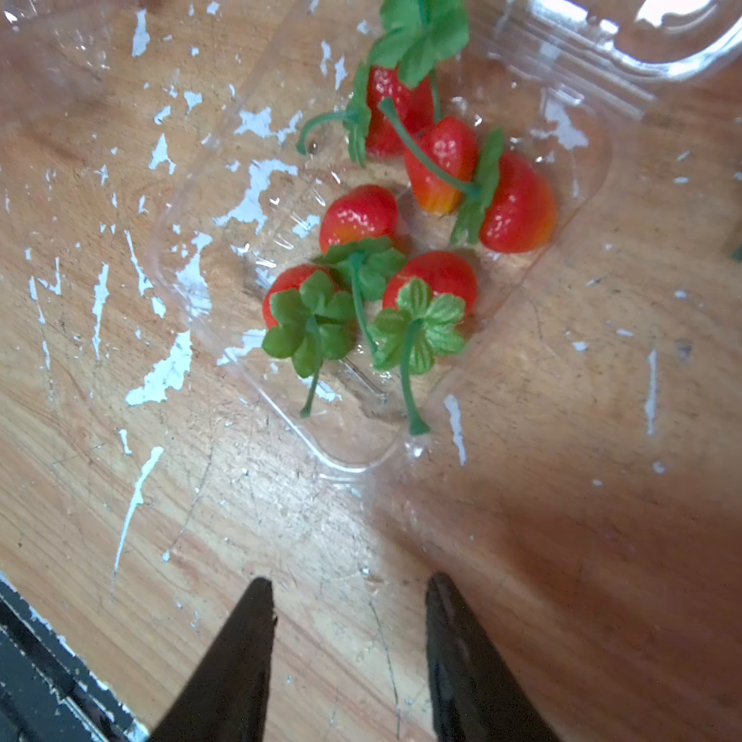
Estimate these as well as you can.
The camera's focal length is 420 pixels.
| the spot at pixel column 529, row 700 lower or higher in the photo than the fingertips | lower |
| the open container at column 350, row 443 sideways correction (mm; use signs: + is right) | -2 |
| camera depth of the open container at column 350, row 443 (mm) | 136 |
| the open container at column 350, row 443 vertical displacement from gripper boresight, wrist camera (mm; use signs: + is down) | -5 |
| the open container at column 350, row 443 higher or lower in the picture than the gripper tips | higher |
